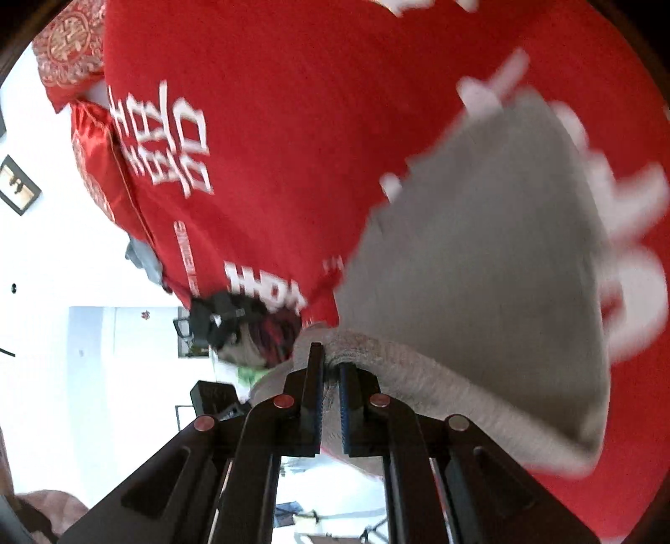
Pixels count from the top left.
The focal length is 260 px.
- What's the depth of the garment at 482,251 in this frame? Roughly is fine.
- 21 cm
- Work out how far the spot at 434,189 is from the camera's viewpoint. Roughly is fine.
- 29 cm
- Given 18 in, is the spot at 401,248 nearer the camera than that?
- yes
